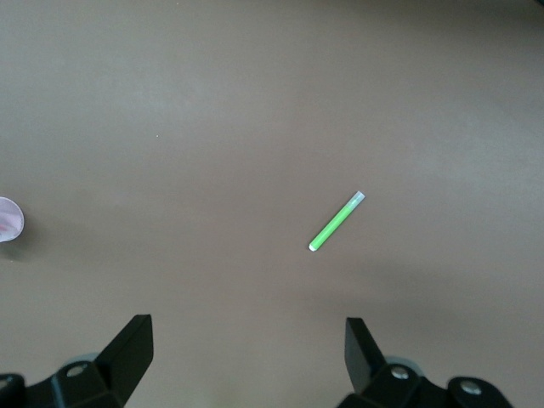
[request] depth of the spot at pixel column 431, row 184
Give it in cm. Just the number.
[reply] 56.6
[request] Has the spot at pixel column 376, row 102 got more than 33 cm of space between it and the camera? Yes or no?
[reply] yes
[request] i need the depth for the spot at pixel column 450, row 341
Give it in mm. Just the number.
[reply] 603
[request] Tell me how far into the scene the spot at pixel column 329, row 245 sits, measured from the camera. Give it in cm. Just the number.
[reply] 58.6
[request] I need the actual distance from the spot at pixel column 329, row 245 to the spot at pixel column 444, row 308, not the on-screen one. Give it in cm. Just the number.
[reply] 24.3
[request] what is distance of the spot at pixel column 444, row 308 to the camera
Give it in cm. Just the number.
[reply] 59.4
